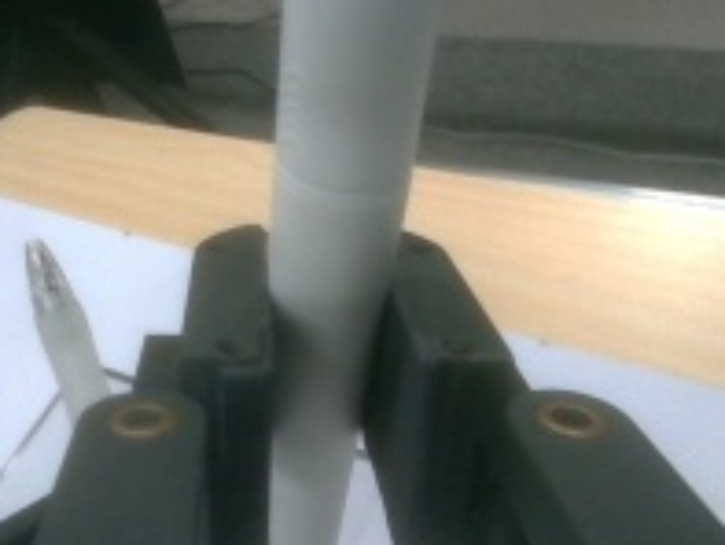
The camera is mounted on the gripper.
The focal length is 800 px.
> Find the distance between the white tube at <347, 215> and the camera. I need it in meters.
about 0.080 meters
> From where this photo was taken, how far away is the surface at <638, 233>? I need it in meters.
about 0.352 meters
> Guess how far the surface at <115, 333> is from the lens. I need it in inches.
about 13.2 inches
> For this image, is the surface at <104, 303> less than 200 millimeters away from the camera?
no
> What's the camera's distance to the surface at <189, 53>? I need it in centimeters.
about 181.4 centimeters
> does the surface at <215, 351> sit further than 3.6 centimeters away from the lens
yes
